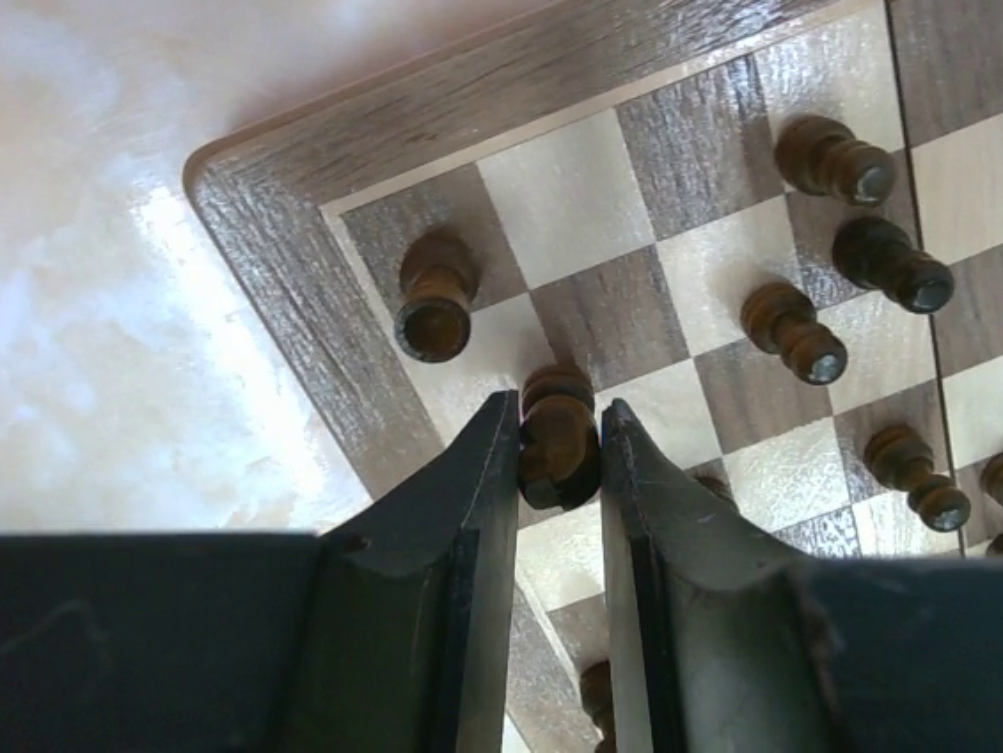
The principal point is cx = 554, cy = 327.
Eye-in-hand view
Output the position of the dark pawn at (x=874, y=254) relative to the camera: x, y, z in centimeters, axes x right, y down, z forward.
(6.7, -1.5, 14.4)
